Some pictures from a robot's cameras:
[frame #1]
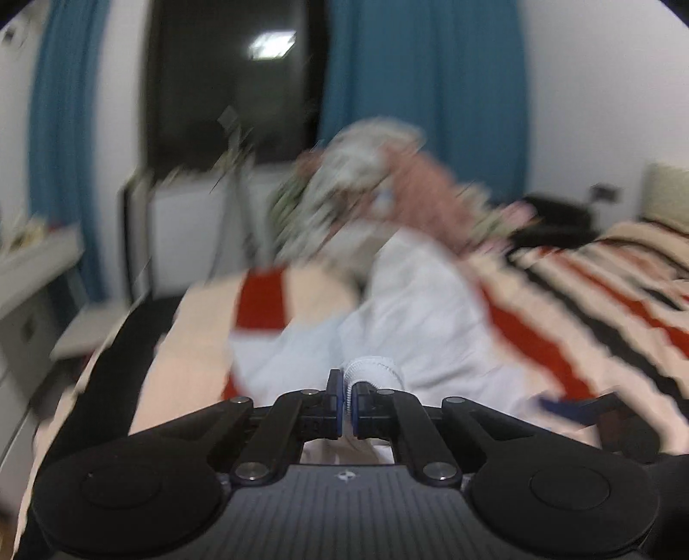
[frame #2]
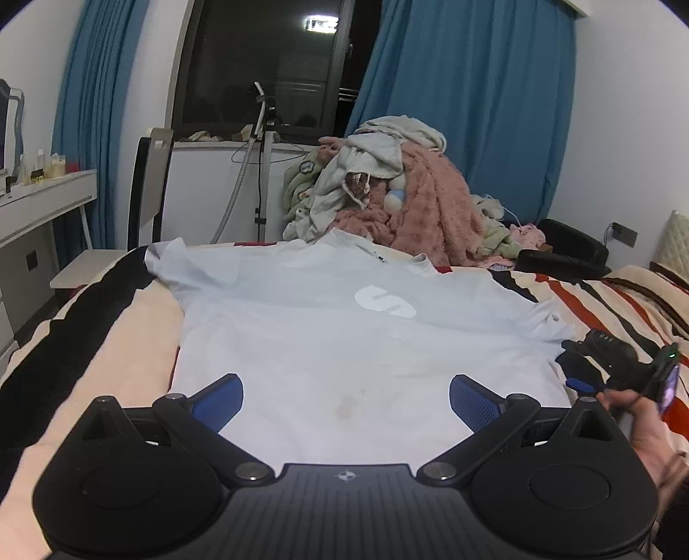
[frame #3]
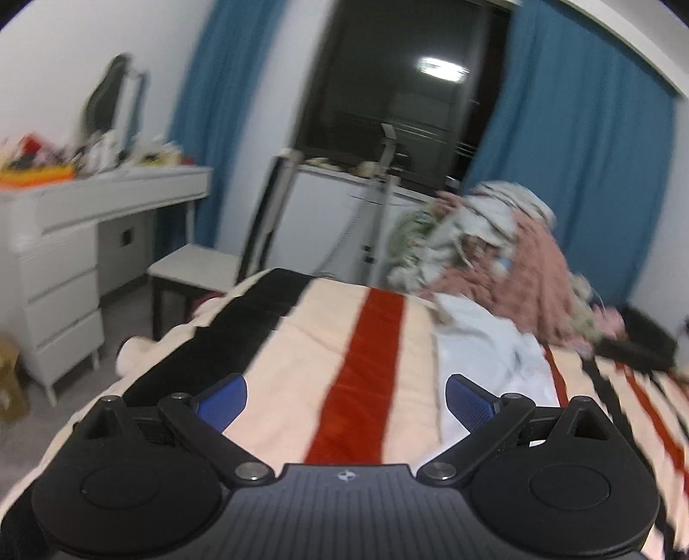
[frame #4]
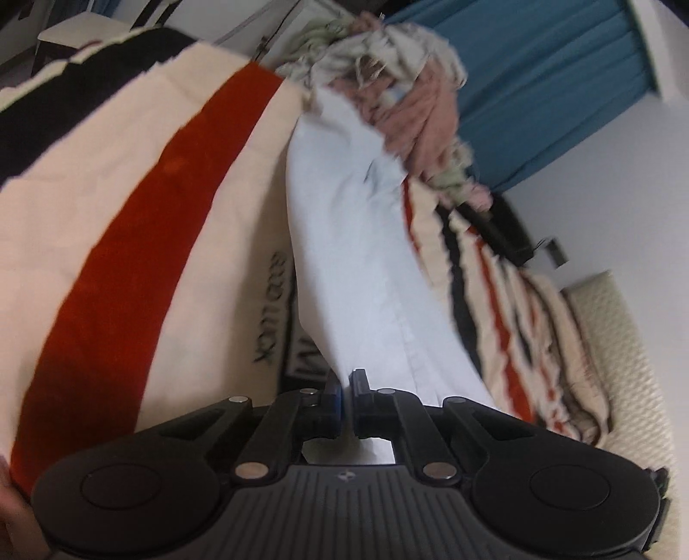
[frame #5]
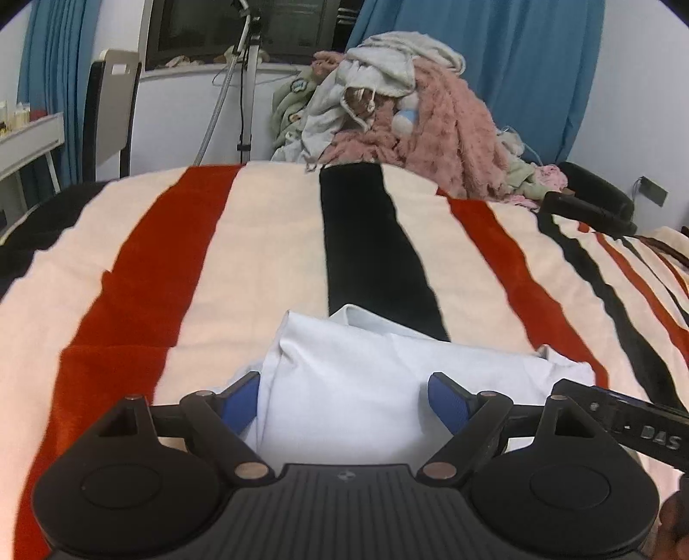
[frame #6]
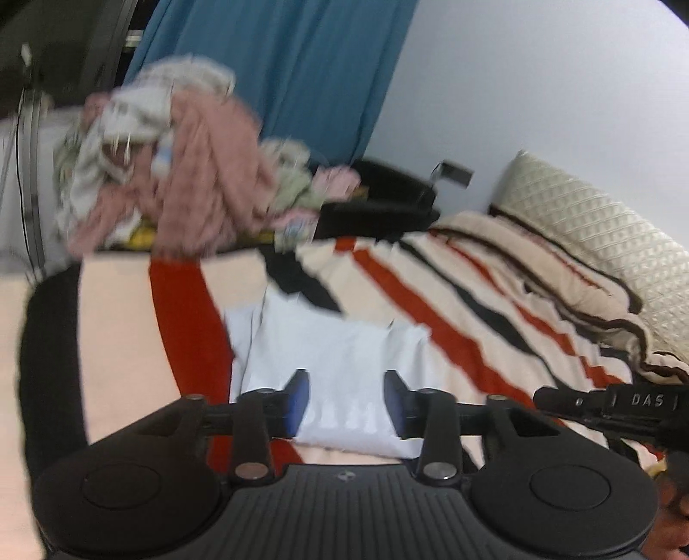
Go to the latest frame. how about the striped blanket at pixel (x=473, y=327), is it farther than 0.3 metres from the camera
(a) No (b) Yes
b

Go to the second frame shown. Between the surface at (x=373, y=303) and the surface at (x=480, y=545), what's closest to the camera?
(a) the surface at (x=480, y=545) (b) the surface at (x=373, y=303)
a

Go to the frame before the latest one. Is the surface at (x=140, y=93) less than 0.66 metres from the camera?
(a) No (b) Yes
a

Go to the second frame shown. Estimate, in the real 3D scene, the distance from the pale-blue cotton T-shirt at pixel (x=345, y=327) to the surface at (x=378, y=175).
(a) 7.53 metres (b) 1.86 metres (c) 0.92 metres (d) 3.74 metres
c

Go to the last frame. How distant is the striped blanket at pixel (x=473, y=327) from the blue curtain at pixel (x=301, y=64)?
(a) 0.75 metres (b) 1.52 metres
b

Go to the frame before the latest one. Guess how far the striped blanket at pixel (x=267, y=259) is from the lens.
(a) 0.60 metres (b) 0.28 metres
b

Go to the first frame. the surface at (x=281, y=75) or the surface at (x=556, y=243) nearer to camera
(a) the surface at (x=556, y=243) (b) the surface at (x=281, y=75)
a

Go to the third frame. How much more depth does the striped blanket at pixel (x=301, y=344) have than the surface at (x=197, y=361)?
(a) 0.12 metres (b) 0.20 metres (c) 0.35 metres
a

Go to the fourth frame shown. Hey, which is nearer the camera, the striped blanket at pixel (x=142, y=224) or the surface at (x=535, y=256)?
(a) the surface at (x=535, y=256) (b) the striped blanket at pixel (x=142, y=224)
b

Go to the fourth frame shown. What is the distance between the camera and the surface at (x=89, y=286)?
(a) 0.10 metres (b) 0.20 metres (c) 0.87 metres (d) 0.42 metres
b

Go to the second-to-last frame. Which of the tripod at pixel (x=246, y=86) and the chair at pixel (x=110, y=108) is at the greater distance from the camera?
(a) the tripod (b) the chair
a

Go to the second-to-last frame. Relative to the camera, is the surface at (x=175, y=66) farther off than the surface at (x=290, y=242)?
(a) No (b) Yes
b

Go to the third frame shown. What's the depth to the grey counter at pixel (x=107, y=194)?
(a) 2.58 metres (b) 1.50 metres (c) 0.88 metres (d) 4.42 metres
c

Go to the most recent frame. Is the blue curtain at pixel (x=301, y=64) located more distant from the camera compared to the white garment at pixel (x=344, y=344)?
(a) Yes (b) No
a

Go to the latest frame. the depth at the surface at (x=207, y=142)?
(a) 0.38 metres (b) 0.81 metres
b

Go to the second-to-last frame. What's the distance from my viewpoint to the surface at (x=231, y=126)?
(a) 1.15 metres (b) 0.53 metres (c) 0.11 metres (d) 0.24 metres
a

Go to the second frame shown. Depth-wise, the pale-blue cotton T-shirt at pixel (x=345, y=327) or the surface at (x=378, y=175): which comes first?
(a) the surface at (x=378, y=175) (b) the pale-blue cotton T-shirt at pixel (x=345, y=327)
b

